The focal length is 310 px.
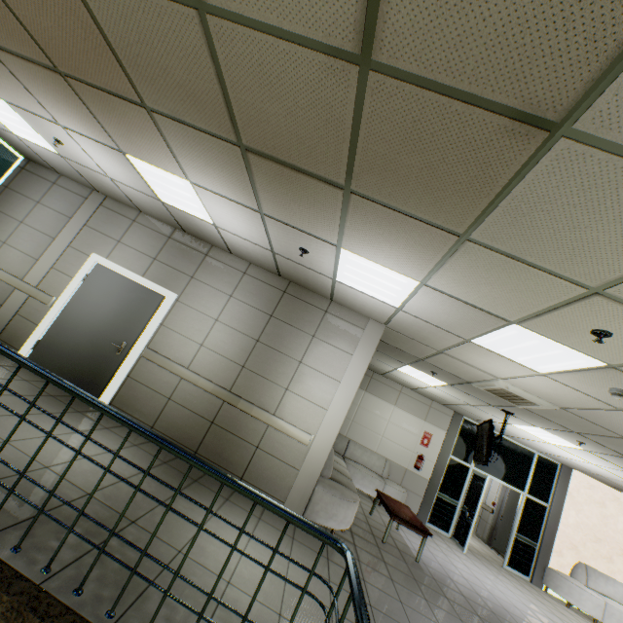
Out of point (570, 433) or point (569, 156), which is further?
point (570, 433)

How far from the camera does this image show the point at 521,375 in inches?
175

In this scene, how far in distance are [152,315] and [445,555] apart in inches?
311

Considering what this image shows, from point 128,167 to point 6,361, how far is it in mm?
3710

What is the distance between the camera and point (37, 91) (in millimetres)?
3537

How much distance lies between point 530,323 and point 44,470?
4844 mm

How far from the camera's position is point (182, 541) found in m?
2.88

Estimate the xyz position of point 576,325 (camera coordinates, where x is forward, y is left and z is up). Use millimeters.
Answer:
(2773, -2362, -126)

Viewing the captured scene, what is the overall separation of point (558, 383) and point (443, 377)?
2565 mm

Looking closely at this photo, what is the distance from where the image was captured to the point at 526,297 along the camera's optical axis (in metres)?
2.75

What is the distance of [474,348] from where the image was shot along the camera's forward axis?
14.2 ft

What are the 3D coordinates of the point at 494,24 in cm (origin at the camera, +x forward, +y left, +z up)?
(124, -73, 114)

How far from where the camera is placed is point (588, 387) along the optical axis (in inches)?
150

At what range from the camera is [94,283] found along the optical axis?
559 cm

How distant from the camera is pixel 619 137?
138 cm

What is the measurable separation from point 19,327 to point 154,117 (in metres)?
4.86

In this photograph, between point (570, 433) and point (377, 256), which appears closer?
point (377, 256)

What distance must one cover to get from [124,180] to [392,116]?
15.2ft

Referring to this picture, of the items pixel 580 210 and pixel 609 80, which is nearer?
pixel 609 80

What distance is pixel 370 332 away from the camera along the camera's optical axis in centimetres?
525

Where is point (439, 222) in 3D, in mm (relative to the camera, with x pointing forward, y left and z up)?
(2402, -987, 687)

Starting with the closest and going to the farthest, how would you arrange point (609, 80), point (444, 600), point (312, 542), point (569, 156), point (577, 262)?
point (609, 80)
point (569, 156)
point (577, 262)
point (312, 542)
point (444, 600)

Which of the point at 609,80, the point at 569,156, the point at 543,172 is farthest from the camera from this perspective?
the point at 543,172
